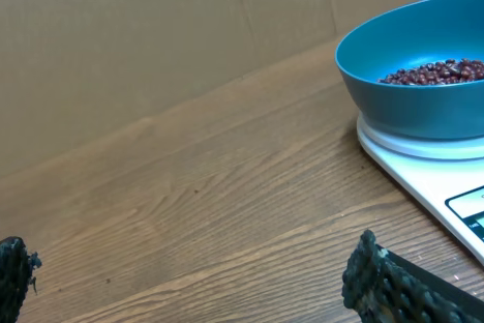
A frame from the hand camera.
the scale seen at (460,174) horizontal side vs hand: right
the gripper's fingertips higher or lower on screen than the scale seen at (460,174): lower
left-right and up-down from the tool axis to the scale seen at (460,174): right 8.0 inches / down 2.5 inches
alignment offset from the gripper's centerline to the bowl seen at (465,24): right 10.2 inches / up 1.2 inches
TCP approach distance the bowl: 10.3 inches
